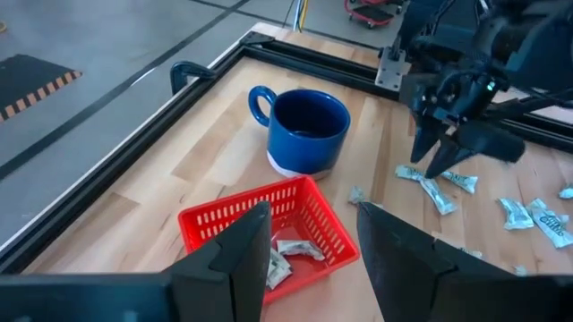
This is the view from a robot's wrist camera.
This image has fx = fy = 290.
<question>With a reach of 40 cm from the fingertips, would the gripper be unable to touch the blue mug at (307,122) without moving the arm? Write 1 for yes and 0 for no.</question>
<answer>0</answer>
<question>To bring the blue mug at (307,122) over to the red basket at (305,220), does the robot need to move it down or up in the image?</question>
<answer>down</answer>
